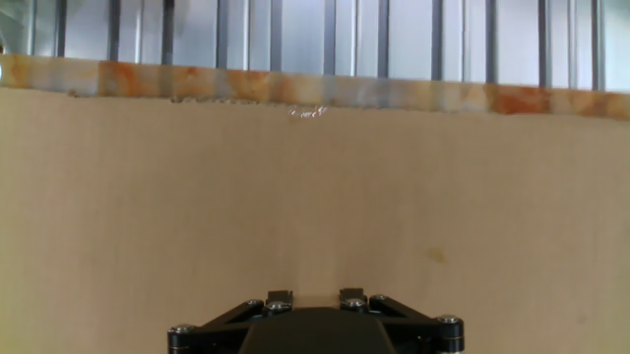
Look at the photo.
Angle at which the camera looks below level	84 deg
